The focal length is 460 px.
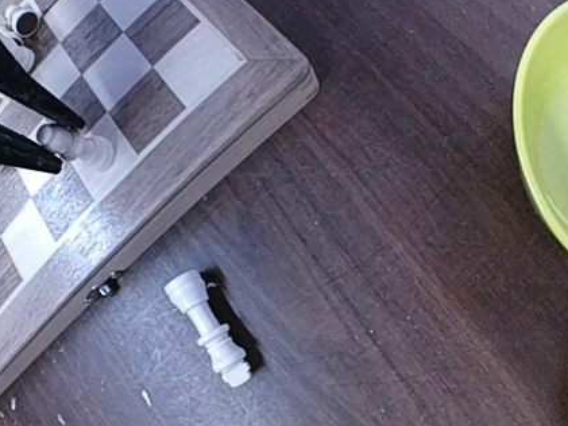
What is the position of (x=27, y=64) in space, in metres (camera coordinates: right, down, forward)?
(-0.141, -0.083, 0.217)

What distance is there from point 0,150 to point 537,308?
0.225 metres

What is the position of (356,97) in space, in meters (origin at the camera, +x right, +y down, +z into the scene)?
(0.033, -0.052, 0.202)

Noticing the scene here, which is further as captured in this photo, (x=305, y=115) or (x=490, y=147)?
(x=305, y=115)

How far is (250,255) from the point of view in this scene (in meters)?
0.206

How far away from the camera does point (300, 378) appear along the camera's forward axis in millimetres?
195

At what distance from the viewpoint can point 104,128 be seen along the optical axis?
0.204m

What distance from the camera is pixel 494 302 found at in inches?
7.03

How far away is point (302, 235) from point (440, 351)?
0.258 feet

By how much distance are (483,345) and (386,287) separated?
0.050m

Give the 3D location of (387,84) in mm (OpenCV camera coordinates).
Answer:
(47, -58, 199)

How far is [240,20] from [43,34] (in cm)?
12.1

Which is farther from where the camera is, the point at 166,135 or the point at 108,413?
the point at 108,413

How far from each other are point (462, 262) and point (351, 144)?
70 millimetres

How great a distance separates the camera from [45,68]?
218 mm

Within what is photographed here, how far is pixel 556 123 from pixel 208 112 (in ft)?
0.491

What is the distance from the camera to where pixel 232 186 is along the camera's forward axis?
21.1cm

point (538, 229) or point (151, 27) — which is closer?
point (538, 229)

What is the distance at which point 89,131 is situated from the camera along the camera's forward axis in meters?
0.205

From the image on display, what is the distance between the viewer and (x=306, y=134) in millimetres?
206

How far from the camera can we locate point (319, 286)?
0.197 meters
